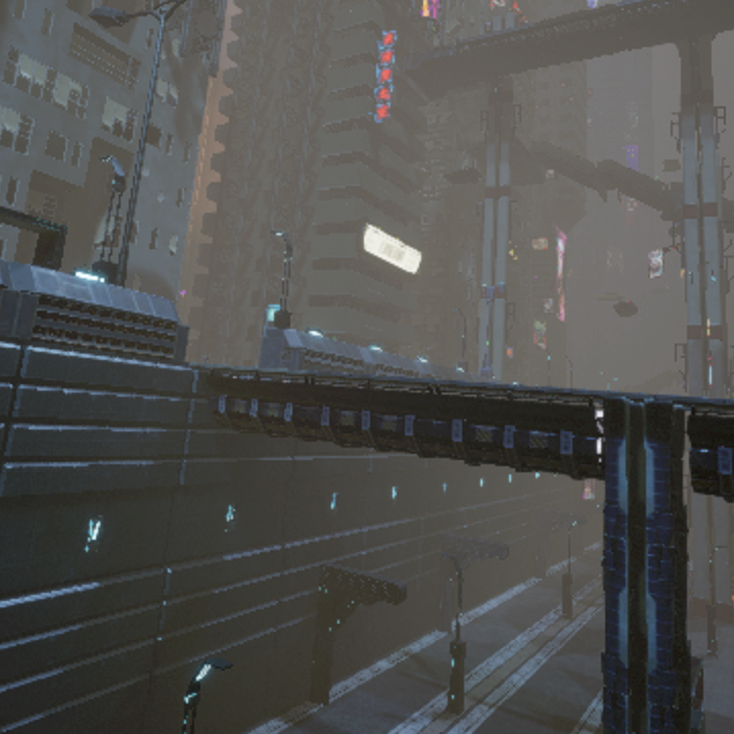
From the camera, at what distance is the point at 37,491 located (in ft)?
54.7

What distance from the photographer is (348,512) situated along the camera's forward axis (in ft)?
99.3

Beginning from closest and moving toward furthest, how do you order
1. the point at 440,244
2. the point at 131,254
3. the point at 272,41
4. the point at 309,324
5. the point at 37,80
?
the point at 37,80, the point at 131,254, the point at 309,324, the point at 272,41, the point at 440,244

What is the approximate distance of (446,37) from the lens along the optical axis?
2911 inches

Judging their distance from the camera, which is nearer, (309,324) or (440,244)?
(309,324)

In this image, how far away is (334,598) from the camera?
2769cm

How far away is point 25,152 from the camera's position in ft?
97.3

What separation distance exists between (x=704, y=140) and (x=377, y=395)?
142 ft

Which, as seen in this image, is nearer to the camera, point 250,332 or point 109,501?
point 109,501

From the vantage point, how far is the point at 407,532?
34.9m

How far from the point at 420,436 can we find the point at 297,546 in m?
10.7

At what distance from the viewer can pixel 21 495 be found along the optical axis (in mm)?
16299

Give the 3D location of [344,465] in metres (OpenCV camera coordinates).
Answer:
(-1.06, 4.00, 29.37)

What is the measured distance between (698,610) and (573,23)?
4237 centimetres

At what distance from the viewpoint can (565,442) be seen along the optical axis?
1601 centimetres

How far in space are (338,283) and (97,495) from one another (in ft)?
115

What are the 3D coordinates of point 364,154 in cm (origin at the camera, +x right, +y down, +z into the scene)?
(-19, -1777, 5236)

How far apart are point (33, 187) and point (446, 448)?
26197 millimetres

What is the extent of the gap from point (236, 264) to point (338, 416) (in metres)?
37.8

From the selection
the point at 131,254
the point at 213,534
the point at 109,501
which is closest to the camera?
the point at 109,501

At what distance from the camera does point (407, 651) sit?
114ft

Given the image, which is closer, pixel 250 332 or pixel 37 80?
pixel 37 80

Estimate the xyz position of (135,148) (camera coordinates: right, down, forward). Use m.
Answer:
(-13.27, -12.52, 35.14)
